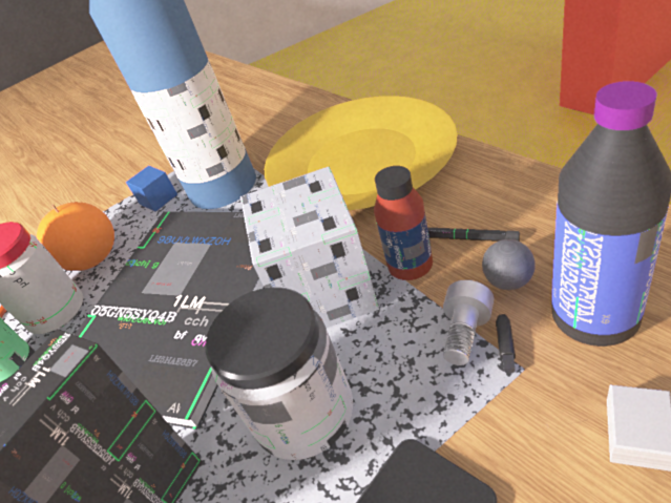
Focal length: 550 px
Can you tell how far the box at (310, 246) is from the camera?
A) 196 mm
B) 417 mm
B) 417 mm
Give me the range from the camera to the jar at (23, 277).
A) 255 mm
B) 1036 mm
C) 2090 mm
D) 514 mm
D) 514 mm
What's the depth to the bottle at (402, 224)?
A) 452 mm
B) 236 mm
A) 452 mm
Which is closer: the point at (206, 64), the plug at (505, 342)?
A) the point at (206, 64)
B) the plug at (505, 342)
B) the plug at (505, 342)
